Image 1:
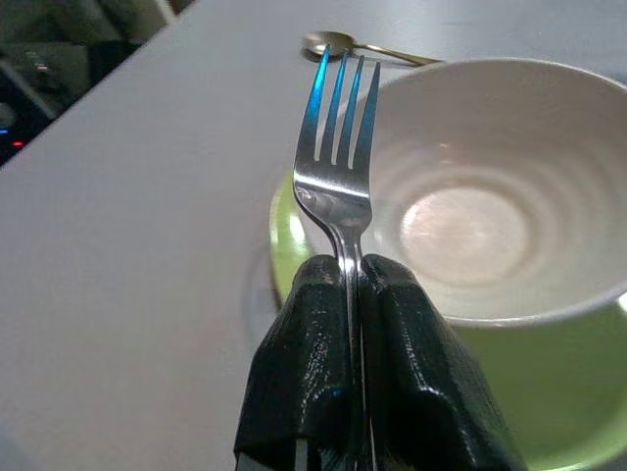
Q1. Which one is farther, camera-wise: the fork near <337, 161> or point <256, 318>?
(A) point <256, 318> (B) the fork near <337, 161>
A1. A

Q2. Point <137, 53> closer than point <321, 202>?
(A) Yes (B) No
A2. B

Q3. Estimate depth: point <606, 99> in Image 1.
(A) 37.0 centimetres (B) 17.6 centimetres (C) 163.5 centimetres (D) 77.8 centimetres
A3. B

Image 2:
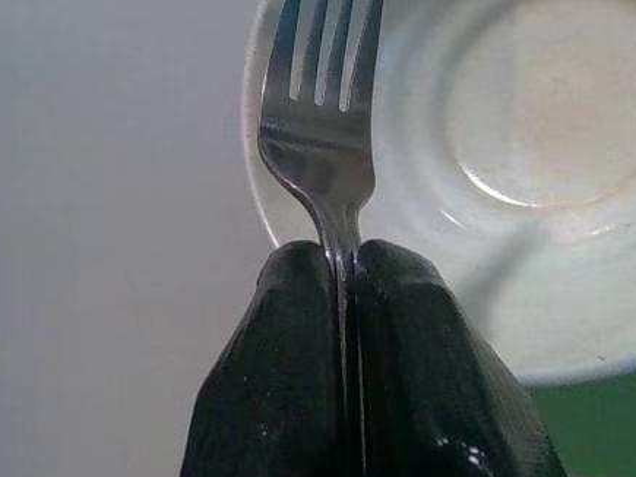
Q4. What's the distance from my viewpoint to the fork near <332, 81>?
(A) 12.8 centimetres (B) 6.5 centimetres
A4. A

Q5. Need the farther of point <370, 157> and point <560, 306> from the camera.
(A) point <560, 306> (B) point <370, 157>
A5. A

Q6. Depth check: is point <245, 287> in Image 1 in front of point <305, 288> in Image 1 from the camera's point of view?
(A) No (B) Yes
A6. A

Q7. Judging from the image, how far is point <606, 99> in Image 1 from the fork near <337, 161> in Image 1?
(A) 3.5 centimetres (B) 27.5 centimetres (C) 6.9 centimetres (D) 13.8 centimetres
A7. D

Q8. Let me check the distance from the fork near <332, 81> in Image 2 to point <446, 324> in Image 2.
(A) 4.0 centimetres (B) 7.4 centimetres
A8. B

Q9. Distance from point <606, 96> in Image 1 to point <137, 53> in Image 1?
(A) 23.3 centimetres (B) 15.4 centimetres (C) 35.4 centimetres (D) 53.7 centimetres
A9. D

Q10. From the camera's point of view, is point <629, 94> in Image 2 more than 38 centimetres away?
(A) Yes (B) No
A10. B

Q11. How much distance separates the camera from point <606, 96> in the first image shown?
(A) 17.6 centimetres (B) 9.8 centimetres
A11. A

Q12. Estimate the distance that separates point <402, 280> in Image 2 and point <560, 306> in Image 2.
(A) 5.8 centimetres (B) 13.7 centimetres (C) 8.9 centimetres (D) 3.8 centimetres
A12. C

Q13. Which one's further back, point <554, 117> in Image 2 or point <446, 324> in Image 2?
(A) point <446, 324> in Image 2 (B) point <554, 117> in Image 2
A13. B

